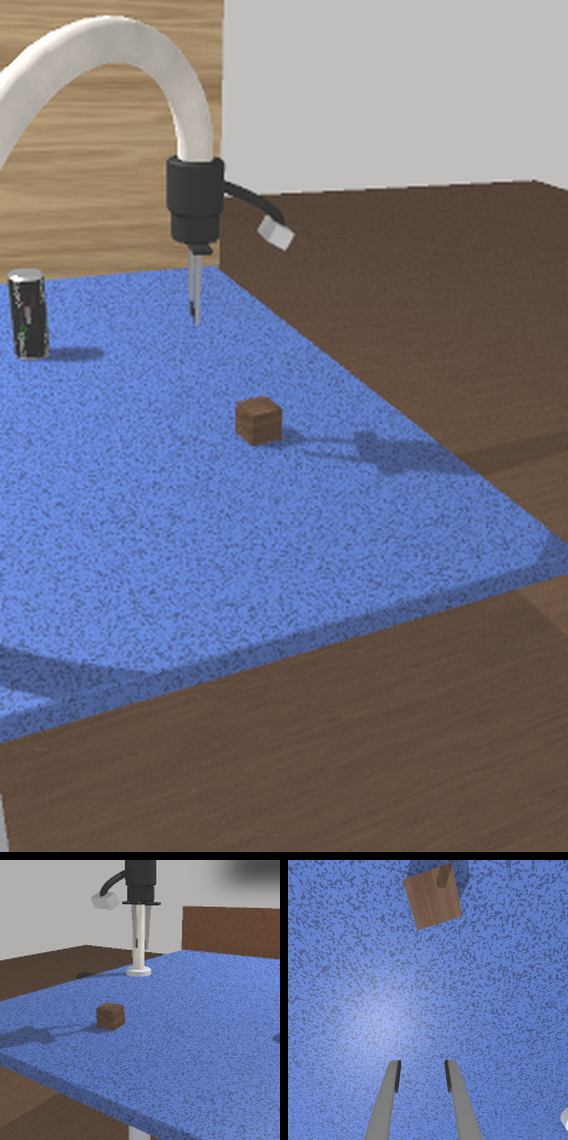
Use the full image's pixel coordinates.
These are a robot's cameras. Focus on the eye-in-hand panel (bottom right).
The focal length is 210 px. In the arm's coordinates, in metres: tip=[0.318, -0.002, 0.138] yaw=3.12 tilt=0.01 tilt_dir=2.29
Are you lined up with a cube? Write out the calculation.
Cube: pixel (433, 896)
Where the gripper would land: (421, 969)
Offset right in the image ≈ 0.011 m
Offset up in the image ≈ 0.087 m
Image right, in the arm's axes = (cos(yaw), sin(yaw)) = (cos(3.12), sin(3.12)) = (-1.000, 0.022)
Image up, in the arm's axes = (-sin(yaw), cos(yaw)) = (-0.022, -1.000)
Move = offset right × image right + offset up × image up = 0.011 × (-1.000, 0.022) + 0.087 × (-0.022, -1.000) = (-0.013, -0.087) m
Goal = tip + move = (0.318, -0.002) + (-0.013, -0.087) = (0.305, -0.089) m
Distance to move = √((-0.013)² + (-0.087)²) = 0.088 m
Lined up (within 0.02 m)? 0.088 ≥ 0.02, so no
